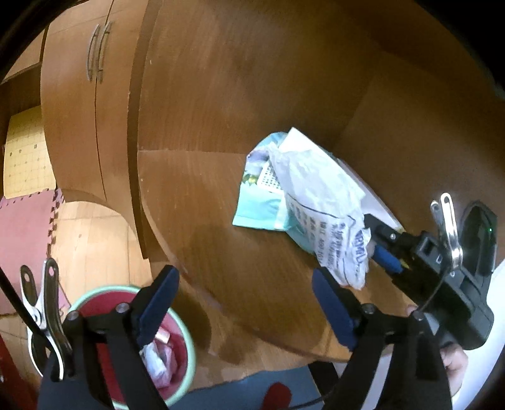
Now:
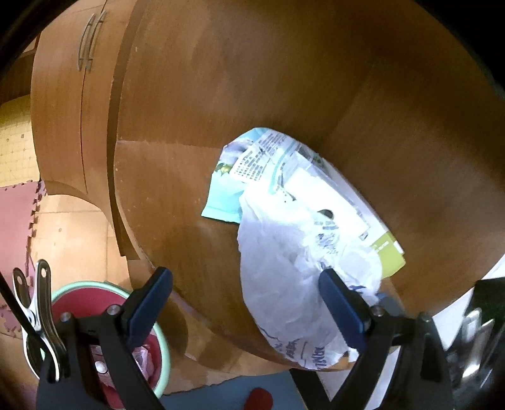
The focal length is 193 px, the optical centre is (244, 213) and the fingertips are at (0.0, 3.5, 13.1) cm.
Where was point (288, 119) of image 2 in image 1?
[302, 119]
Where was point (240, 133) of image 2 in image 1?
[260, 139]
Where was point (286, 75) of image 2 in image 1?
[297, 77]
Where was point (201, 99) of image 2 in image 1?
[217, 106]
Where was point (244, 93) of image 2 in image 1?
[259, 97]
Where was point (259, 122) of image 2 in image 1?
[275, 125]
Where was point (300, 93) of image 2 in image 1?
[312, 93]
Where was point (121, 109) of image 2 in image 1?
[140, 120]
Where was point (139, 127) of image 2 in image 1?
[160, 136]
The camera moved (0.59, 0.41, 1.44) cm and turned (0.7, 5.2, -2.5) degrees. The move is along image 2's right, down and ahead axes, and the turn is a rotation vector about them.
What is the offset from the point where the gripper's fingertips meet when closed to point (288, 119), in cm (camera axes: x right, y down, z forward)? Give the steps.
Same point in image 1: (302, 119)
Lens distortion: too large to triangulate
Estimated depth ≈ 28.1 cm
Right of the camera ≈ 7.3 cm
Down from the camera ≈ -15.5 cm
Offset = (right, down, depth) - fingertips = (7.3, -15.5, 28.1) - (0.0, 3.5, 13.1) = (7.3, -19.0, 15.0) cm
Would the fingertips close on that exact spot? no
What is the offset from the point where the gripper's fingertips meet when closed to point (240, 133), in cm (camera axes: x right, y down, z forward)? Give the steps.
Same point in image 1: (260, 139)
Lens distortion: small
With the camera's turn undone = (260, 139) rotated by (-0.7, -5.2, 2.5) degrees = (246, 142)
Shift in y = 142 - 133 = 9 px, too small to triangulate
Estimated depth ≈ 27.5 cm
Right of the camera ≈ -0.5 cm
Down from the camera ≈ -12.3 cm
Offset = (right, down, depth) - fingertips = (-0.5, -12.3, 27.5) - (0.0, 3.5, 13.1) = (-0.5, -15.8, 14.4) cm
Would the fingertips close on that exact spot? no
